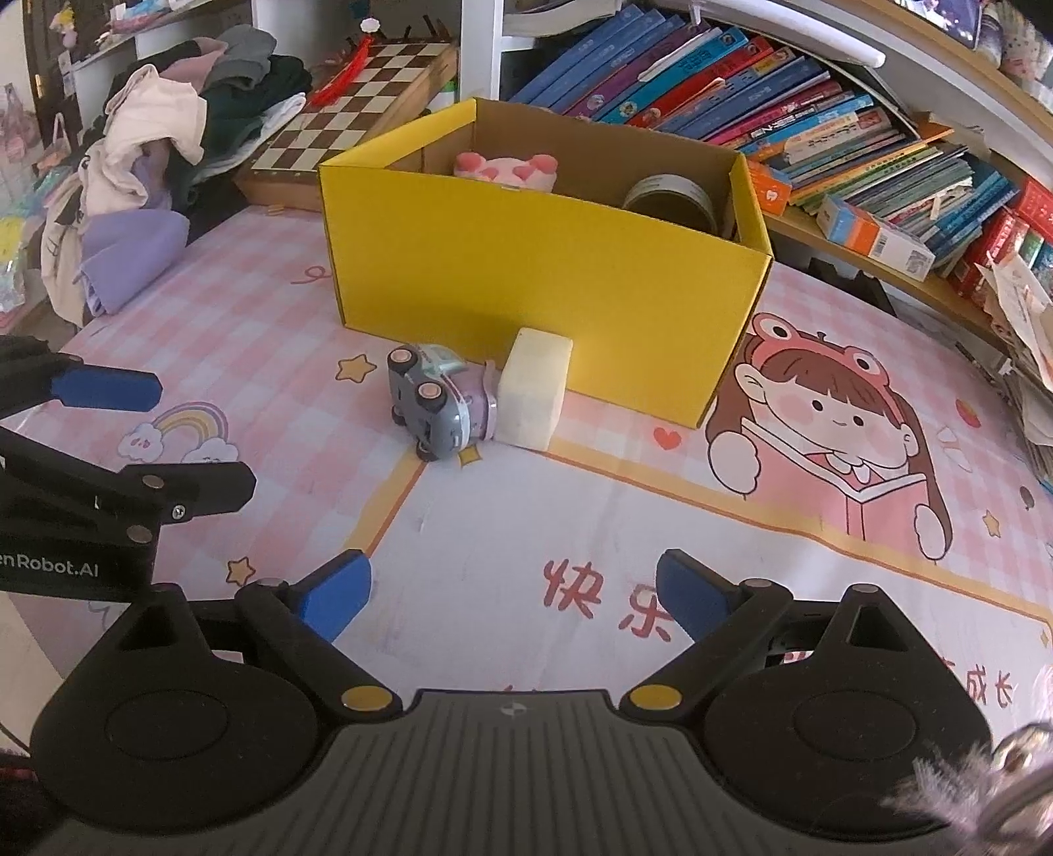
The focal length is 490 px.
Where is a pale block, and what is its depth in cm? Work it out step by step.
Position in the image: (532, 388)
Edges: (519, 446), (544, 332)
Span in the image = sqrt((544 - 519)^2 + (446 - 332)^2) = 117 px
Real span: about 6.1 cm
Distance = focal length * real span / span in the image = 490 * 6.1 / 117 = 25.5 cm
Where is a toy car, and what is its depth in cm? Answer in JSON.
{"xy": [444, 396], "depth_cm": 22.4}
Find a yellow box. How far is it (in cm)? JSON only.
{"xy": [436, 257], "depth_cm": 24.9}
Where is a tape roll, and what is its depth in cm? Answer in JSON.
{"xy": [667, 197], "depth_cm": 33.3}
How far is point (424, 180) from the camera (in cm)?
21.5
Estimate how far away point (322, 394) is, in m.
0.277
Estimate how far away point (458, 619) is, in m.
0.198
